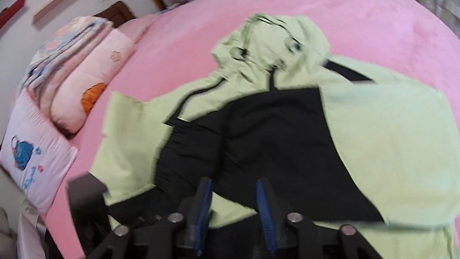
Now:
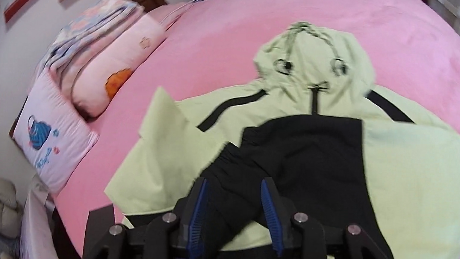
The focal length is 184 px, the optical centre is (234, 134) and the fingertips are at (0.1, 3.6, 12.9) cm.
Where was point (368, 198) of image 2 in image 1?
[338, 158]
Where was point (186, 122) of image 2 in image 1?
[142, 115]
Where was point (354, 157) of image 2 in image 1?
[316, 122]
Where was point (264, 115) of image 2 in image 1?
[224, 99]
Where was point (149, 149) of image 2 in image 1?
[114, 144]
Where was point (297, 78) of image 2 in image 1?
[254, 62]
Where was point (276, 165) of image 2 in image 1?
[238, 141]
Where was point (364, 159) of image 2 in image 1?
[328, 122]
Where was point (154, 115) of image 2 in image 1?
[113, 114]
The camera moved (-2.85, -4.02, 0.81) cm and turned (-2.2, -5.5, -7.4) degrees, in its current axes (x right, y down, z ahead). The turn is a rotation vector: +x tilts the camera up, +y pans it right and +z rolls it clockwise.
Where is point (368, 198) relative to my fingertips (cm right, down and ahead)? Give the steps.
Same point in image 1: (338, 158)
Lens distortion: too large to triangulate
Depth by eye: about 17.2 cm
Right of the camera: about 16.4 cm
Down from the camera: about 7.8 cm
Offset = (right, down, depth) - fingertips = (16.4, 7.8, 17.2) - (0.1, 3.6, 12.9) = (16.3, 4.2, 4.3) cm
Would closing now pinch that exact spot? no
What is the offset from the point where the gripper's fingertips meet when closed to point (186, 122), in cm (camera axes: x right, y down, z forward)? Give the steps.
Same point in image 1: (142, 115)
Lens distortion: too large to triangulate
Depth by eye: about 31.4 cm
Right of the camera: about -8.4 cm
Down from the camera: about -2.1 cm
Offset = (right, down, depth) - fingertips = (-8.4, -2.1, 31.4) - (0.1, 3.6, 12.9) = (-8.5, -5.7, 18.5) cm
Would closing now pinch that exact spot? no
